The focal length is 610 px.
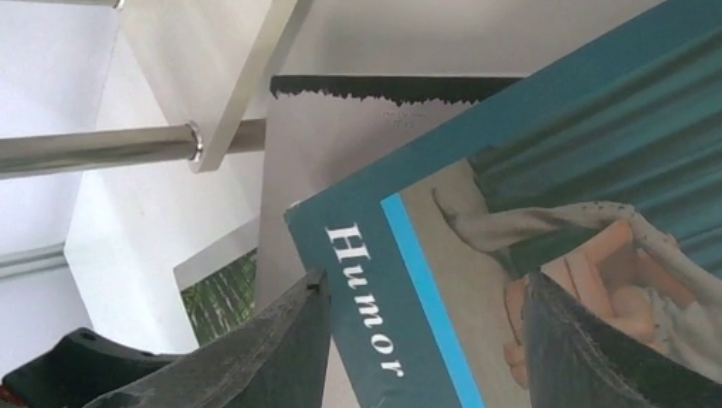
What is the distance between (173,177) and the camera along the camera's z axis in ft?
2.097

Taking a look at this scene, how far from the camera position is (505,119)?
229mm

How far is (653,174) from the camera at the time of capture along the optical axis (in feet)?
0.647

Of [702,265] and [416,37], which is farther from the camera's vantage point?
[416,37]

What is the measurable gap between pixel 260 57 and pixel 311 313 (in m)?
0.289

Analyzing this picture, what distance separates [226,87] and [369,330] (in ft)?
0.676

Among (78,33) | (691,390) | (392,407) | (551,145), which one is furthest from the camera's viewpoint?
(78,33)

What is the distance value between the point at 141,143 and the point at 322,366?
1.083 ft

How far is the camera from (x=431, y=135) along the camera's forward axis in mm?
248

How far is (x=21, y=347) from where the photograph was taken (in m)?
0.961

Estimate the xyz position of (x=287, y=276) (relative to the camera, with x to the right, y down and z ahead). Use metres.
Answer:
(-0.039, 0.040, 0.338)

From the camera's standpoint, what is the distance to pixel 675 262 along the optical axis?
0.194 meters

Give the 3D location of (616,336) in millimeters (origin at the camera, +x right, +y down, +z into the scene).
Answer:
(43, 22, 98)

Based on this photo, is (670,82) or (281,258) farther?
(281,258)

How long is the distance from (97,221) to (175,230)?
23.4 cm

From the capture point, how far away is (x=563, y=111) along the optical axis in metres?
0.215

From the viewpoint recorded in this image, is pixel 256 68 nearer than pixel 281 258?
No

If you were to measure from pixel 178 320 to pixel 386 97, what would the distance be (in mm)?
476

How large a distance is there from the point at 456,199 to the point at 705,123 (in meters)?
0.095

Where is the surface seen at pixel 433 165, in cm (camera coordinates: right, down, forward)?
(3.0, -1.6, 24.8)

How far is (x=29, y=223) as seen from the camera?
0.954 meters

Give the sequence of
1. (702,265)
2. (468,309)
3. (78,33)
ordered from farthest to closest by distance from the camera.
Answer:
1. (78,33)
2. (468,309)
3. (702,265)

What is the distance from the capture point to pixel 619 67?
203mm
